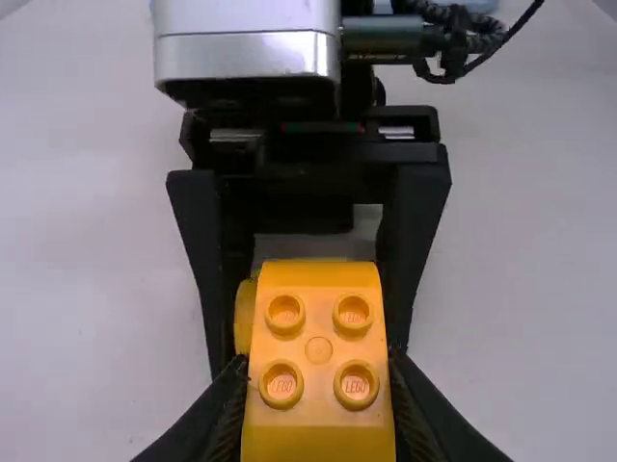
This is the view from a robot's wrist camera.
A straight line from the surface at x=410, y=194 to the surface at x=416, y=388 would be three inches long.
The image puts the surface at x=78, y=320 at a depth of seven inches.
Along the camera's viewing axis, the surface at x=115, y=101 is twelve inches out.
The real-world distance between the surface at x=37, y=90 and the surface at x=115, y=101 is approximately three inches.
Comparing the surface at x=285, y=276 with the surface at x=416, y=388, the object at greater depth is the surface at x=285, y=276.
The image puts the surface at x=410, y=194 at a depth of five inches.
Of the two, the surface at x=37, y=90 and the surface at x=412, y=264, the one nearest the camera is the surface at x=412, y=264.
The surface at x=78, y=320 and the surface at x=285, y=276 are five inches apart.
